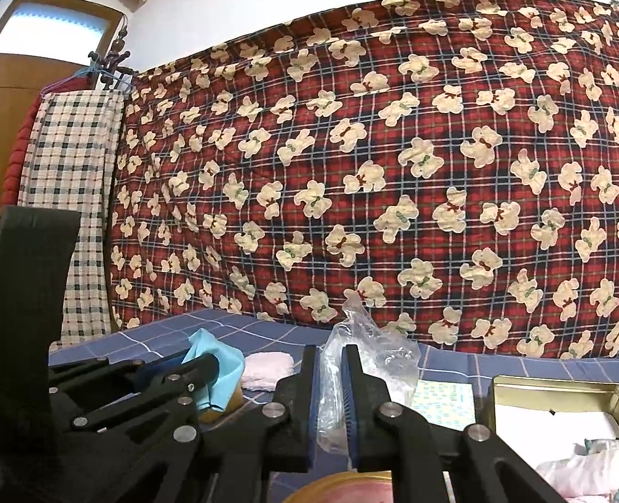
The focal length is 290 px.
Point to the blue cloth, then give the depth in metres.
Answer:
(212, 345), 0.180 metres

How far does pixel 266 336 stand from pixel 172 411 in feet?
1.438

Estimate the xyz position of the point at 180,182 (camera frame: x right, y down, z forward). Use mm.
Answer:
(-336, -186, 684)

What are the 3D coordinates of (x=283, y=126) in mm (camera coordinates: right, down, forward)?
(-57, -264, 563)

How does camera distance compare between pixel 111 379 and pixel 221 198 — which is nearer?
pixel 111 379

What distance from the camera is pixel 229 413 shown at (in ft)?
0.876

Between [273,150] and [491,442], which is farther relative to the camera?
[273,150]

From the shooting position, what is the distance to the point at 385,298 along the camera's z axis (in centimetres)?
49.3

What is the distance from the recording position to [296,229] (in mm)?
546

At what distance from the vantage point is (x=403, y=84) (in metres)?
0.466

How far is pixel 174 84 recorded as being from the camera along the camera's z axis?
0.718 metres

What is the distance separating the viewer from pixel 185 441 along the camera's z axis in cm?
6.0

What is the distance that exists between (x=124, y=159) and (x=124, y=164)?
23 millimetres

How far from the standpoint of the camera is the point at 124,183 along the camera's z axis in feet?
2.754

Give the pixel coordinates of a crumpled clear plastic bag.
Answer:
[371,345]

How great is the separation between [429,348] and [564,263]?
299 millimetres

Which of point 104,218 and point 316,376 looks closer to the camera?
point 316,376

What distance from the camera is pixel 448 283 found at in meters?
0.444

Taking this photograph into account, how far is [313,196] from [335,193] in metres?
0.045

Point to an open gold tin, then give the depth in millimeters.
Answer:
[558,385], 205 millimeters
